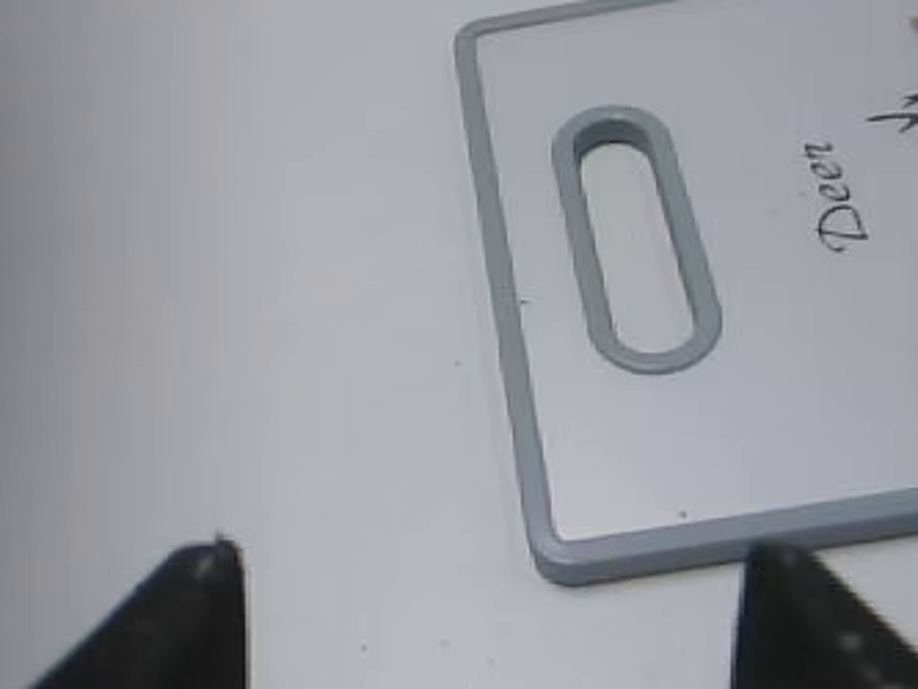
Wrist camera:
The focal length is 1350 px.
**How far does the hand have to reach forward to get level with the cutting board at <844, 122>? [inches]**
Around 13.0 inches

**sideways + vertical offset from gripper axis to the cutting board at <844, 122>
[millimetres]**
Right 122 millimetres and down 38 millimetres

